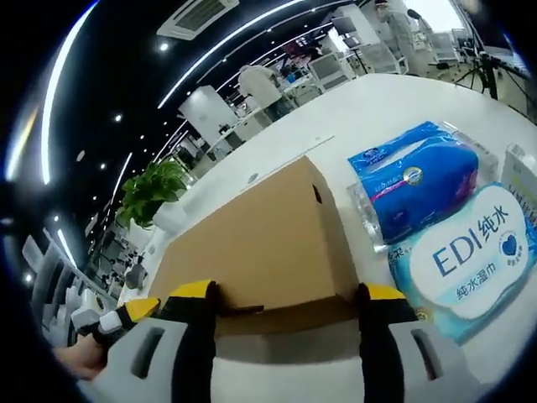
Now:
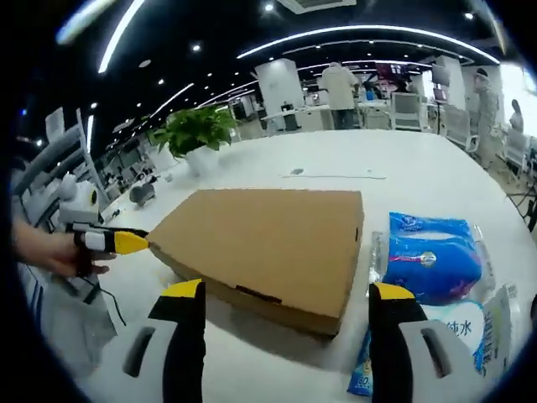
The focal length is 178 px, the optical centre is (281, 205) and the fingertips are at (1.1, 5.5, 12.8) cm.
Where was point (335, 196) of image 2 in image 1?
[285, 172]
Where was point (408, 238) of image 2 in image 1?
[380, 170]
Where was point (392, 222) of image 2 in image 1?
[355, 166]
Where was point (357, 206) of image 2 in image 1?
[308, 169]
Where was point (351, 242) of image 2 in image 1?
[314, 203]
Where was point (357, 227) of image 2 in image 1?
[315, 186]
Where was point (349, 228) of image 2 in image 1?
[307, 192]
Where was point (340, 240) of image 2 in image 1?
[304, 209]
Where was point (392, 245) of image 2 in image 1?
[367, 185]
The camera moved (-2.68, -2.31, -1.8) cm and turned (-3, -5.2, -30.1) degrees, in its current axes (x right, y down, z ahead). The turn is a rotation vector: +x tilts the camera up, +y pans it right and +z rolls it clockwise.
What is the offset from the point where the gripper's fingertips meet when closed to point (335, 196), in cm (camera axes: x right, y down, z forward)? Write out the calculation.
Match in image 1: (285, 172)
Lens distortion: small
With the camera's turn undone = (285, 172) rotated by (3, 5.2, 30.1) degrees = (319, 173)
Shift in y = 173 - 196 = -23 px
Pixels from centre = 173 - 205 = -32 px
Depth = (focal length * move down - pixels from centre * move ahead) / shift = (178 * (-2.31) - (-32) * (-1.8)) / (-23) = (-411.18 - 57.6) / (-23) = -468.78 / (-23) = 20.4 cm
Right of the camera = (x - centre x) * depth / focal length = (335 - 281) * 20.4 / 178 = 6.2 cm
Down from the camera = (y - centre y) * depth / focal length = (196 - 205) * 20.4 / 178 = -1.0 cm
Offset = (right, down, depth) - fingertips = (6.2, -1.0, 20.4) - (1.1, 5.5, 12.8) = (5.1, -6.5, 7.6) cm
Between the fingers? no
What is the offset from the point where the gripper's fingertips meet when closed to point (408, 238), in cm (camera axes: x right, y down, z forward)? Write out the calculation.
Match in image 1: (380, 170)
Lens distortion: too large to triangulate
Depth: about 15.9 cm
Right of the camera: about 14.1 cm
Down from the camera: about 3.8 cm
Offset = (right, down, depth) - fingertips = (14.1, 3.8, 15.9) - (1.1, 5.5, 12.8) = (13.0, -1.7, 3.1) cm
Between the fingers? no
